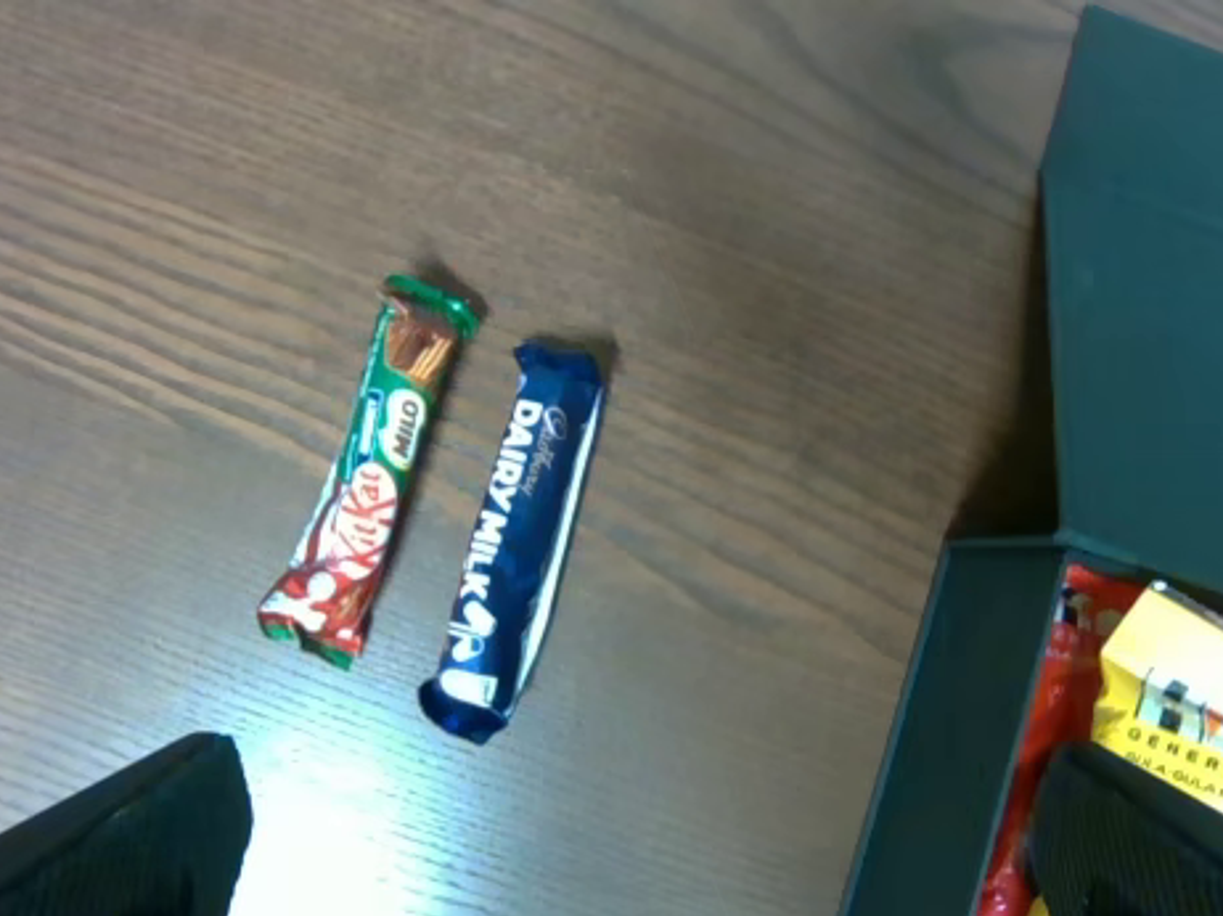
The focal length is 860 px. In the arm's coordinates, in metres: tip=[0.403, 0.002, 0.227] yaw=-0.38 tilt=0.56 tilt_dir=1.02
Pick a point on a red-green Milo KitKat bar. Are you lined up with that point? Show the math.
Red-green Milo KitKat bar: pixel (313, 610)
Spot straight below the gripper: (566, 627)
Gap right in the picture ≈ -0.089 m
Gap up in the picture ≈ 0.007 m
Picture right, in the arm's axes = (cos(yaw), sin(yaw)) = (cos(-0.38), sin(-0.38)) = (0.929, -0.371)
Picture up, in the arm's axes = (-sin(yaw), cos(yaw)) = (0.371, 0.929)
Move = gap right · picture right + gap up · picture up = -0.089 · (0.929, -0.371) + 0.007 · (0.371, 0.929) = (-0.080, 0.040) m
Target = tip + move = (0.403, 0.002) + (-0.080, 0.040) = (0.323, 0.042) m
Distance to move = √((-0.080)² + 0.040²) = 0.089 m
Lined up (within 0.02 m)? 0.089 ≥ 0.02, so no
